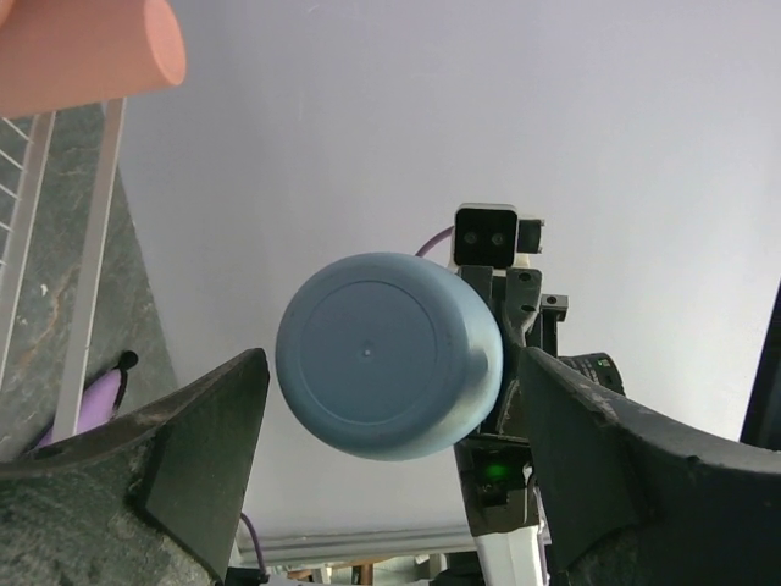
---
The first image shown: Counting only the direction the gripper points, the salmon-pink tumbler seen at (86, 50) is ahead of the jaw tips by 237 millimeters.
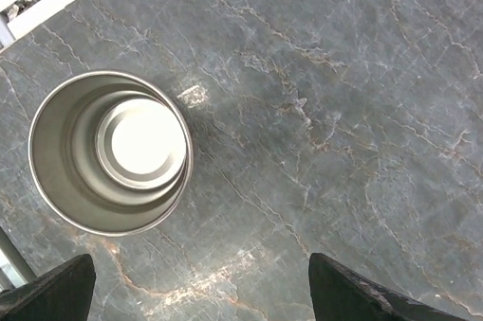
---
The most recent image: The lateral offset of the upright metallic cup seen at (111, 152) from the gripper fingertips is 61 millimeters left.
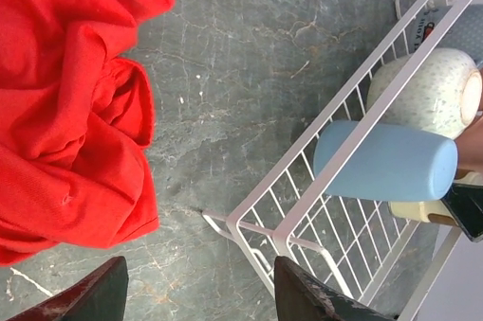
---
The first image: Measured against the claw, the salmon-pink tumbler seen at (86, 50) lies left.
